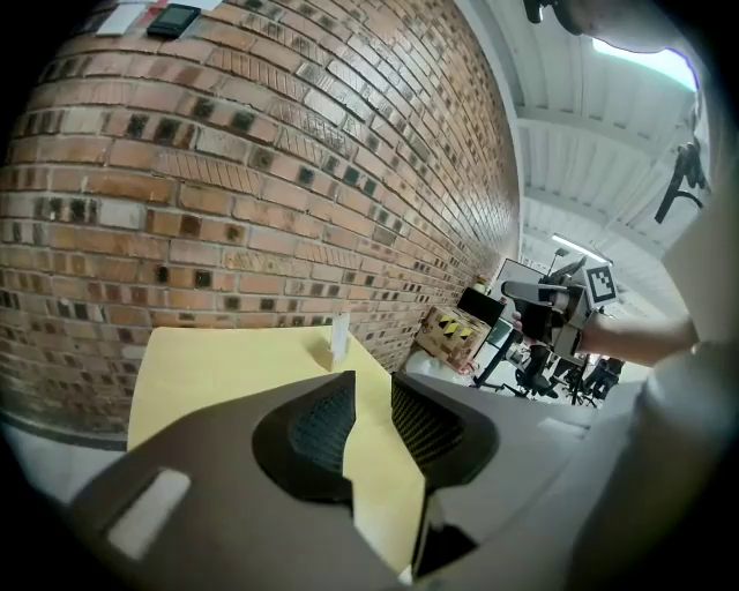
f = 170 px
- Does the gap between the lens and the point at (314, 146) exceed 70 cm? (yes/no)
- No.
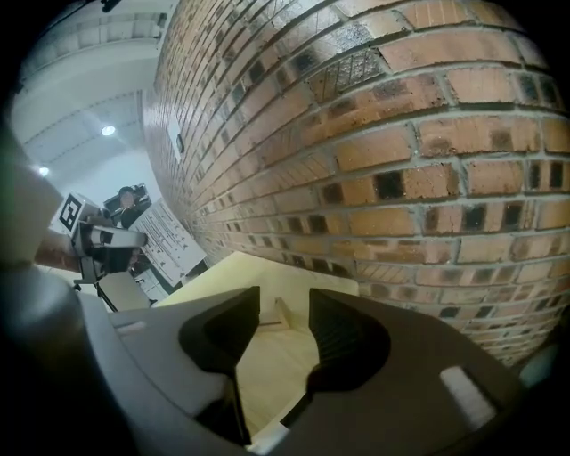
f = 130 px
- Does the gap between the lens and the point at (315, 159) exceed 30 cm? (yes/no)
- No.
